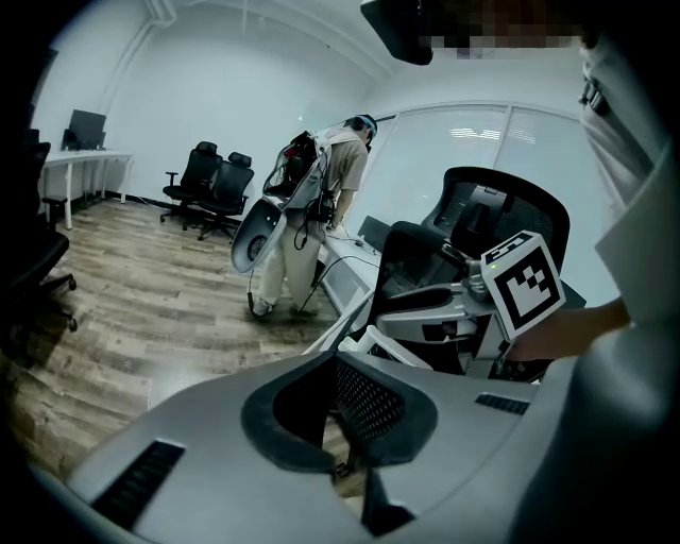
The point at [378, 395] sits 6.4 cm from the camera.
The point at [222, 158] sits 177.4 cm from the camera.
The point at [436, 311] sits 14.5 cm from the camera.
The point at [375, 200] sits 162.0 cm from the camera.
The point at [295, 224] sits 92.3 cm from the camera.
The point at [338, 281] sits 193.1 cm from the camera.
